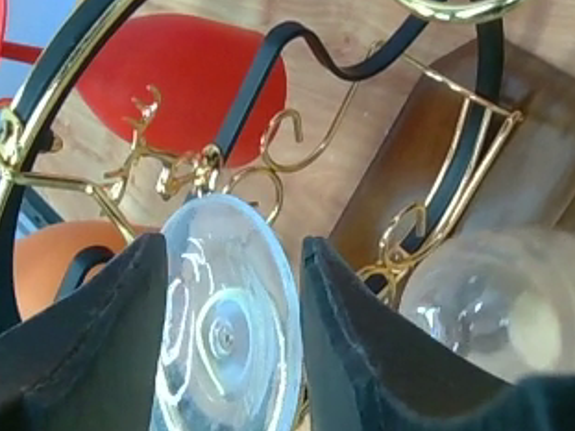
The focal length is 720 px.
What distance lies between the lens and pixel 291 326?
0.540ft

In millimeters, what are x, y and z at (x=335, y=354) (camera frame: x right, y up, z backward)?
(6, -17, -89)

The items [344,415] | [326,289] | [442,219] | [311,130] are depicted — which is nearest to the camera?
[344,415]

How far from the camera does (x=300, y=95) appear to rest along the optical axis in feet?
1.772

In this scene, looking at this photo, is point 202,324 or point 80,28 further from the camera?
point 80,28

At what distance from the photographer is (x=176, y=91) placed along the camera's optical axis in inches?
13.80

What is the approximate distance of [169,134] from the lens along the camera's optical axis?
0.352 metres

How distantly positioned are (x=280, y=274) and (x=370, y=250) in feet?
0.992

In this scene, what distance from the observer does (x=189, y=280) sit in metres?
0.184

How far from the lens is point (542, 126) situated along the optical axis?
39.4 cm

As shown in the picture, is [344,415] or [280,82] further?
[280,82]

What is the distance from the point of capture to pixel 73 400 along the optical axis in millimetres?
76

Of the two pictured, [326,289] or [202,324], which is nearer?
[326,289]

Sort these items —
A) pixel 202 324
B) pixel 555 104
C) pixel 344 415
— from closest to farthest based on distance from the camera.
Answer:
1. pixel 344 415
2. pixel 202 324
3. pixel 555 104

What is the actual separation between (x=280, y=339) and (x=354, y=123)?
0.350 metres

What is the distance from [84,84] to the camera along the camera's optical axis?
34.3cm

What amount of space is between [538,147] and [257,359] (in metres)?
0.274

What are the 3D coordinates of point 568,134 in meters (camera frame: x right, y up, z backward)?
(0.149, 0.043, -0.383)

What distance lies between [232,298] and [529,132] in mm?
274

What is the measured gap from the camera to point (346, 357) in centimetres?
8.6

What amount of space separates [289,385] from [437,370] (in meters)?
0.089

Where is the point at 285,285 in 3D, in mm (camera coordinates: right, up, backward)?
(0, -16, -166)
